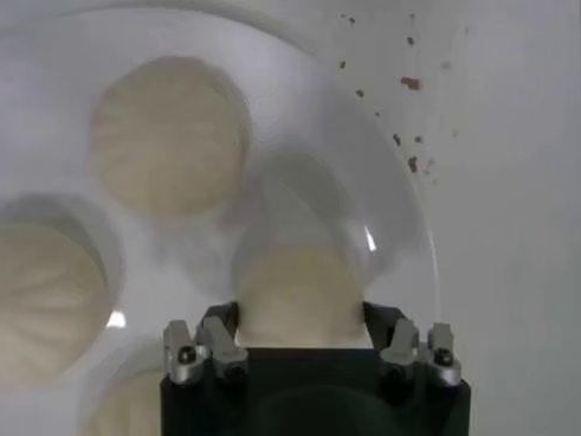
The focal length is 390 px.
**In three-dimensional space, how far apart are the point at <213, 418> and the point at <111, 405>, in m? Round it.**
0.14 meters

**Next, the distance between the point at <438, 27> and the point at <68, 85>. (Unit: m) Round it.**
0.25 meters

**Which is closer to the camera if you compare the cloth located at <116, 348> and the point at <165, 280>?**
I don't see the cloth anywhere in the frame.

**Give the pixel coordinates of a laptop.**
I can't tell, because I don't see any laptop.

